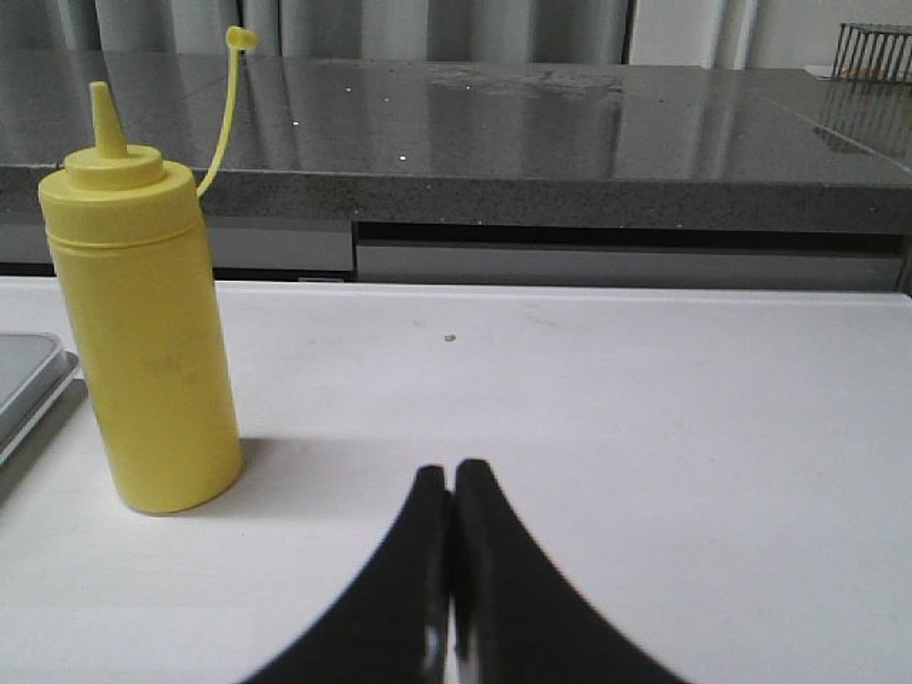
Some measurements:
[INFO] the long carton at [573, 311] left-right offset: not in view
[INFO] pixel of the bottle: [144, 328]
